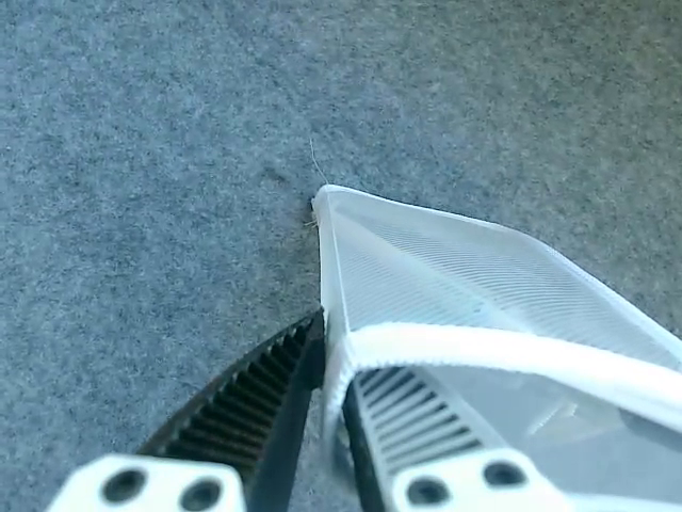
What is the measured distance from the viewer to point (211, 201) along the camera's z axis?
289 mm

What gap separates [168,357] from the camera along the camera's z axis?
0.878ft

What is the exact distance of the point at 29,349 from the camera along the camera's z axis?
0.260m

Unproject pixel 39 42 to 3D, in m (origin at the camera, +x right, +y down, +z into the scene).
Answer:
(-0.187, -0.134, 0.298)

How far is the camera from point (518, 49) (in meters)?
0.338

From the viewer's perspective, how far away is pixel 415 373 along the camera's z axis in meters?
0.109

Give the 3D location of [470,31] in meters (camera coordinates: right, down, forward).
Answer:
(0.091, -0.157, 0.337)

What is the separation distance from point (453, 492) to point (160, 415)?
22.5 cm

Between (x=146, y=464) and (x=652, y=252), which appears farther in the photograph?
(x=652, y=252)

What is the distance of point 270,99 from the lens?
30.8cm

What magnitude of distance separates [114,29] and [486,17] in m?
0.250

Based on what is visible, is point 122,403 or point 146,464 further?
point 122,403

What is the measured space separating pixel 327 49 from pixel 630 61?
219mm

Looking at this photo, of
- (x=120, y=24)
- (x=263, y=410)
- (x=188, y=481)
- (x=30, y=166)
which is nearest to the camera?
(x=188, y=481)

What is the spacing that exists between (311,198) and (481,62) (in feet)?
0.508

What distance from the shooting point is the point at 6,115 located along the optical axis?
28.6cm

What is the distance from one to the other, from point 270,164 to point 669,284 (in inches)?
10.53

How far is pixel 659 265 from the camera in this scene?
0.314 m

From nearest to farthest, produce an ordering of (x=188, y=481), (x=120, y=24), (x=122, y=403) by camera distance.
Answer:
1. (x=188, y=481)
2. (x=122, y=403)
3. (x=120, y=24)

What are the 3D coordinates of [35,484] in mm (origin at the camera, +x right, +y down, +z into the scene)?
(-157, 117, 246)

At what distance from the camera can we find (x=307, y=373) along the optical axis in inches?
4.62

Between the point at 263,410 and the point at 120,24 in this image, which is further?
the point at 120,24
